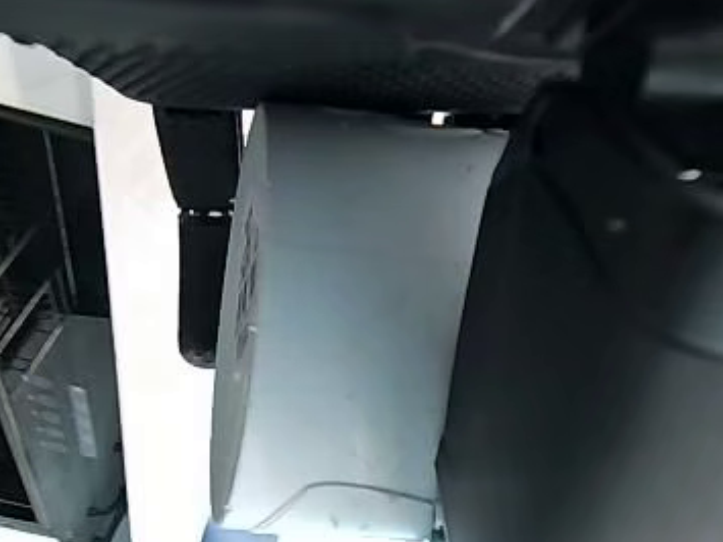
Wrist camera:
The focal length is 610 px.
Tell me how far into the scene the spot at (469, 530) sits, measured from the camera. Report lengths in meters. Roughly 0.065 m
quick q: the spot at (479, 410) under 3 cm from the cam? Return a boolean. False
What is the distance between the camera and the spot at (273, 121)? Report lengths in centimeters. Roughly 8.2 cm
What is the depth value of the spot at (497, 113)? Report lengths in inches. Roughly 3.4 in
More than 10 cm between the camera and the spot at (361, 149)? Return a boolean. False
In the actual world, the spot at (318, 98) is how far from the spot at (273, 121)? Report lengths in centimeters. Roughly 0.7 cm
